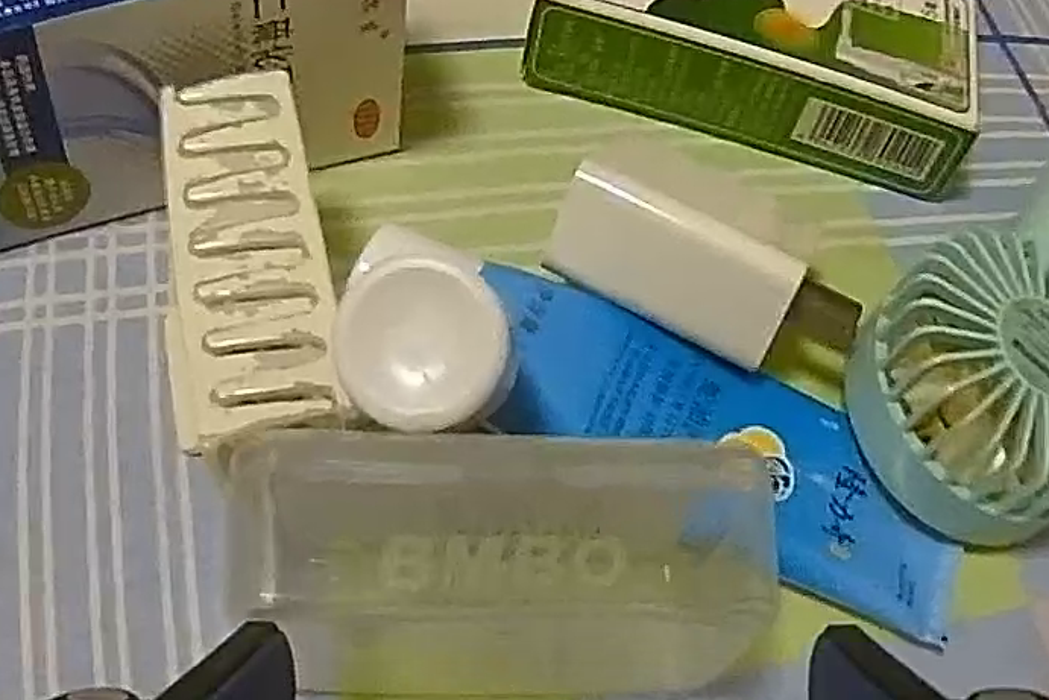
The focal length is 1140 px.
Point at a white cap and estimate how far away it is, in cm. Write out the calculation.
Location: (425, 345)
Endpoints: (339, 304), (511, 378)
Apparent size = sqrt((511 - 339)**2 + (378 - 304)**2) = 187 px
Actual size ~ 2.9 cm
Distance = focal length * actual size / apparent size = 1140 * 2.9 / 187 = 17.7 cm
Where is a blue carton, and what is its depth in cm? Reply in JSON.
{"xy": [12, 58], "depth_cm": 20.4}
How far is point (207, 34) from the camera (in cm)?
22.1
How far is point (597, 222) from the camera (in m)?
0.23
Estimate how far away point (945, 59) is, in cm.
27.9
